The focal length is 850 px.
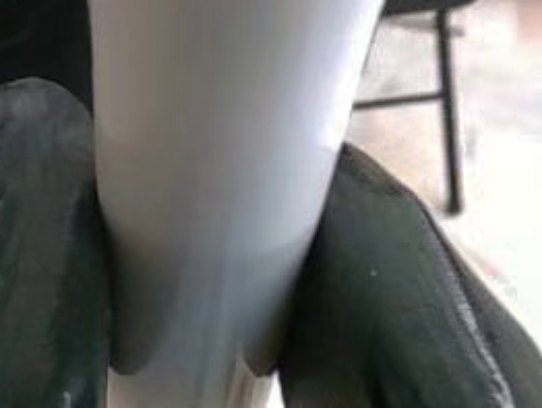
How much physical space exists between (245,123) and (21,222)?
0.022 meters

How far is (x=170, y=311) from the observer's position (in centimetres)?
7.9

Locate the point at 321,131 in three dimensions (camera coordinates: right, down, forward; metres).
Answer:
(0.004, -0.006, 0.069)

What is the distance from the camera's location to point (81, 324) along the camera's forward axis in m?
0.065

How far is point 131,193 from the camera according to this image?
0.070 m

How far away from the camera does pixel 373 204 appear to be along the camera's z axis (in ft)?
0.273

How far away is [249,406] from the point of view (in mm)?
99

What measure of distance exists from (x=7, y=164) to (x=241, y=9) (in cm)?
3.4

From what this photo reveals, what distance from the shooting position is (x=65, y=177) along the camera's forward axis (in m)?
0.077

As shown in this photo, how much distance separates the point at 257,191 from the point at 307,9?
16 mm

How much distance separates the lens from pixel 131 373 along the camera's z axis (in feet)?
0.294

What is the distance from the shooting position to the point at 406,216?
0.082 metres

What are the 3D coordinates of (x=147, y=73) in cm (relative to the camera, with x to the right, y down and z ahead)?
(-0.9, -1.0, 6.1)

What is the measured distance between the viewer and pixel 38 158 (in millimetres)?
79

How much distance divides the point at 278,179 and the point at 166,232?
0.42 inches

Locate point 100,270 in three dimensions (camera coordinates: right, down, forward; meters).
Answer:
(-0.015, 0.006, 0.071)
